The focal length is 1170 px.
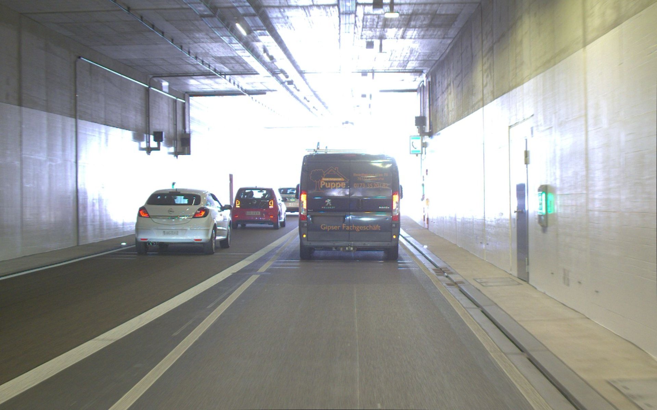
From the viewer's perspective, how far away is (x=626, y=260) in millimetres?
11650

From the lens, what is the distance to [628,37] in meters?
11.3

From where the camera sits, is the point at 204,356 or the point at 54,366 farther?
the point at 204,356

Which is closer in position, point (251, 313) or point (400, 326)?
point (400, 326)

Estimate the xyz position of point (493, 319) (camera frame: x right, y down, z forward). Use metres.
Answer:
(1.99, 1.40, 13.92)

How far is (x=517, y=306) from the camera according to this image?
48.5 feet

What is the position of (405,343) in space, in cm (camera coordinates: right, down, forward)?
(80, 142, 1178)

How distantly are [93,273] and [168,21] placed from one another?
6.83 m

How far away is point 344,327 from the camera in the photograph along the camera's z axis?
12.9 meters

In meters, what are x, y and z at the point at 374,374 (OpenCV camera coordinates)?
(0.40, 1.44, 9.78)

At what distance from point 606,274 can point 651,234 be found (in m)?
2.15

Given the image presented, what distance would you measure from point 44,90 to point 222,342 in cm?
1419

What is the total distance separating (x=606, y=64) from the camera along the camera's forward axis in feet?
41.0

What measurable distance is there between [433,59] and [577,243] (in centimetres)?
1970

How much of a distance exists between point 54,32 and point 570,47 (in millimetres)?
14112

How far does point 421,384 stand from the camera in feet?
30.6

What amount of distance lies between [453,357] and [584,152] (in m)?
4.00

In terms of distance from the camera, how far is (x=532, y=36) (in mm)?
17788

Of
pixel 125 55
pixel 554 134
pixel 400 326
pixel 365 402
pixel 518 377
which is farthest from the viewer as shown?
pixel 125 55

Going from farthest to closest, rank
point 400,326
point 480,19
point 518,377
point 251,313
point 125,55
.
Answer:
1. point 125,55
2. point 480,19
3. point 251,313
4. point 400,326
5. point 518,377

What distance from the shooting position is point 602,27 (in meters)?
12.6

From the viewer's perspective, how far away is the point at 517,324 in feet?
43.4

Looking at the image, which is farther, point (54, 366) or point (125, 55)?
point (125, 55)
